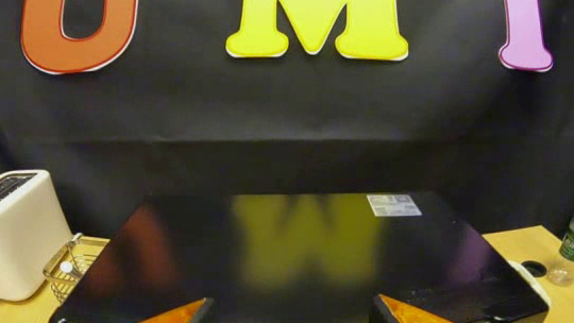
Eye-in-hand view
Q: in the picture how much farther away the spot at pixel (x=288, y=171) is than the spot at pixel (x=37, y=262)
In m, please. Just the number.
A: 0.231
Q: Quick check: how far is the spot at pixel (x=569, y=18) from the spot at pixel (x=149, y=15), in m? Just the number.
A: 0.901
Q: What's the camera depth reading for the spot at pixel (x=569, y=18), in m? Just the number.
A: 0.511
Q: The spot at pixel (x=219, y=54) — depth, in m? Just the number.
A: 0.555
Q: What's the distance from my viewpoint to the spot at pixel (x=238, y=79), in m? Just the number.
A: 0.568
